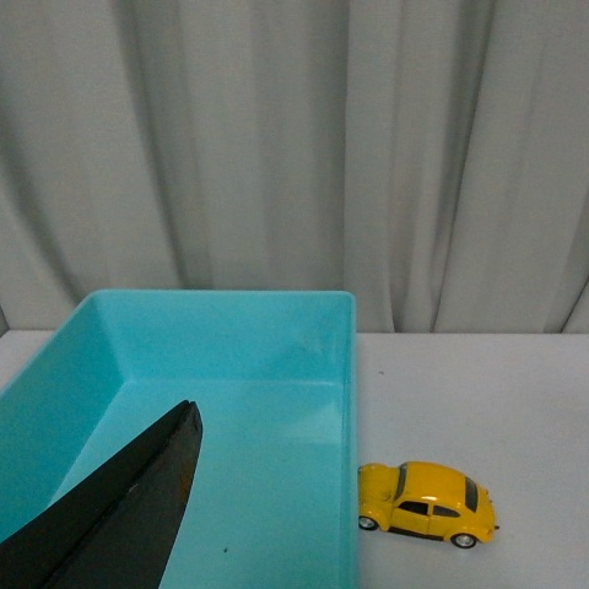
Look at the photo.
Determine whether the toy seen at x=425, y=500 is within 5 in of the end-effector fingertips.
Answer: Nope
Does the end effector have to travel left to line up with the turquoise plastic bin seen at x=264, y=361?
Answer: Yep
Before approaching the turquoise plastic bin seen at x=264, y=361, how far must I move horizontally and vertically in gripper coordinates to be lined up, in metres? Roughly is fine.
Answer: 0.09 m left / 0.22 m down
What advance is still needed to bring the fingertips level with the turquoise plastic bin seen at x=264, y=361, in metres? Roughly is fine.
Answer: 0.31 m
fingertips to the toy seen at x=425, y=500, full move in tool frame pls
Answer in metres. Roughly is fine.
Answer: 0.05 m right / 0.22 m down / 0.14 m forward
